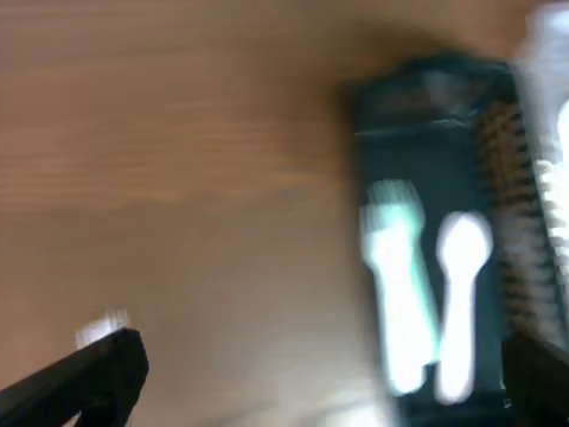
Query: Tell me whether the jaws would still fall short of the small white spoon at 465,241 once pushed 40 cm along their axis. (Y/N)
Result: N
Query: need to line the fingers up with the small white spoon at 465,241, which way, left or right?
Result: right
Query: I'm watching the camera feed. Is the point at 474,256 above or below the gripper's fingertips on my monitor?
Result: above
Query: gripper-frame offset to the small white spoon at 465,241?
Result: 13.0 cm to the right, 9.9 cm down, 22.6 cm forward
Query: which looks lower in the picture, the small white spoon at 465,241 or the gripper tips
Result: the gripper tips
